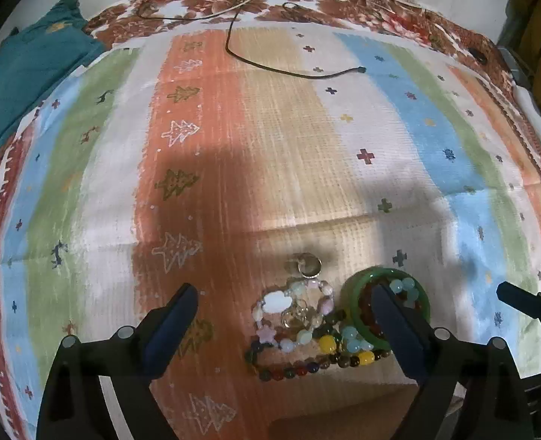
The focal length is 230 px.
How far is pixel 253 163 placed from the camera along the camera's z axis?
0.21 meters

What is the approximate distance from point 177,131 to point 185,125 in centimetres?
1.2

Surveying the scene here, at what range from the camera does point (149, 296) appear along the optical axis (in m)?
0.16

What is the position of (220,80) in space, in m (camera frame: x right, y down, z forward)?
(-0.066, -0.179, 0.255)

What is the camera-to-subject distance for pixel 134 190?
7.53 inches

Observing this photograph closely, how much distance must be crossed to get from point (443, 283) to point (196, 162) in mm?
269

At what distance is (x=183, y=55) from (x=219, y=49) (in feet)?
0.19

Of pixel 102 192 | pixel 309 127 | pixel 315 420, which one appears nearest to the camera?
pixel 315 420

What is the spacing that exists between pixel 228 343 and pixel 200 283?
0.05m

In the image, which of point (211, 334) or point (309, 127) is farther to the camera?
point (309, 127)

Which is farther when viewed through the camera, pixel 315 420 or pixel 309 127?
pixel 309 127

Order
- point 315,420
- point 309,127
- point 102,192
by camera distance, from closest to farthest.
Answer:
point 315,420, point 102,192, point 309,127

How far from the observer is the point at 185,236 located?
18.0 cm

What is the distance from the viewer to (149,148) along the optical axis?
21.2cm

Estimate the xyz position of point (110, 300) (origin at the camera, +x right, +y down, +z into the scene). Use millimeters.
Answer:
(-137, 67, 154)

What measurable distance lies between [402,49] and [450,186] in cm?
39.3

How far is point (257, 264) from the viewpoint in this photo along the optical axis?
177 mm

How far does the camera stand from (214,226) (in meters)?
0.18

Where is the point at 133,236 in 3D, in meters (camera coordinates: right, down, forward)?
(-0.119, 0.013, 0.175)

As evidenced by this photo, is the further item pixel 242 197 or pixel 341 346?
pixel 242 197

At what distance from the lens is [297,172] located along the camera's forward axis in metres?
0.21

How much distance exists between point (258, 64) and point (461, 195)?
0.32 metres

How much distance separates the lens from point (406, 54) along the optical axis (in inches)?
13.90
